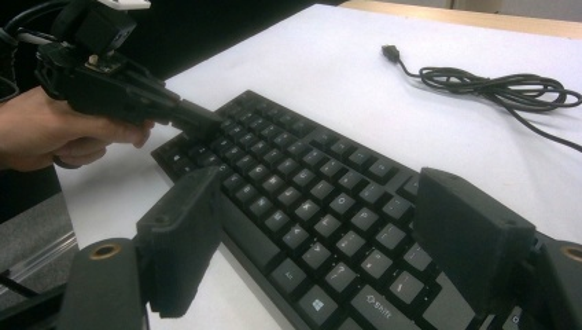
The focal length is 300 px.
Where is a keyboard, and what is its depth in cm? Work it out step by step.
Location: (320, 195)
Edge pixels: (260, 286), (403, 167)
Size in pixels = √((403 − 260)² + (286 − 167)²) = 186 px
Physical size ≈ 12.6 cm
Distance = focal length × physical size / size in pixels = 300 × 12.6 / 186 = 20.3 cm
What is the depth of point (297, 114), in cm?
27.9
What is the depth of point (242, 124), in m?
0.291
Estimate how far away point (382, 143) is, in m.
0.262
